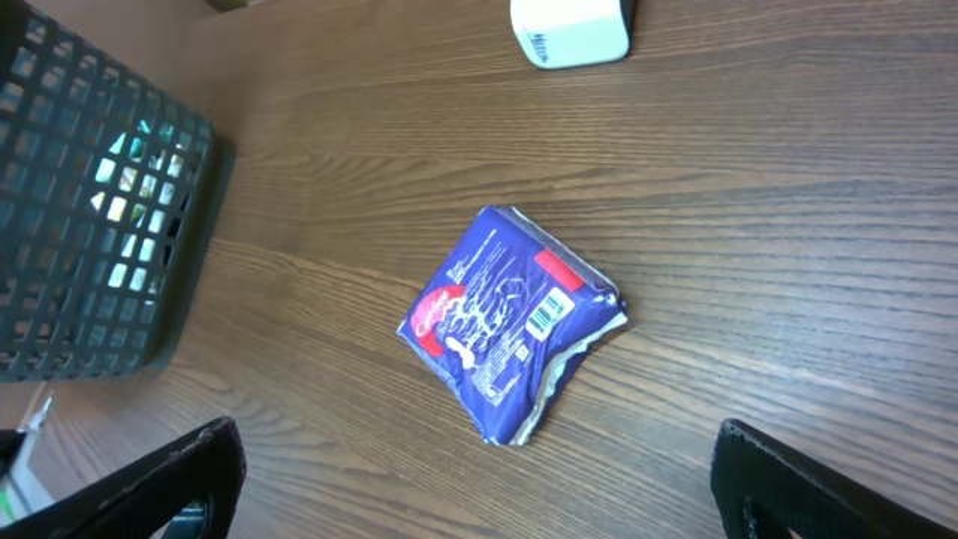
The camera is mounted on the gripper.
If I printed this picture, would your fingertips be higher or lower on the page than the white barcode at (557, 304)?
Lower.
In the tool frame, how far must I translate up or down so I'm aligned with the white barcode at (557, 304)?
8.0 cm down.
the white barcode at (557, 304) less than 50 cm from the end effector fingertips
Yes.
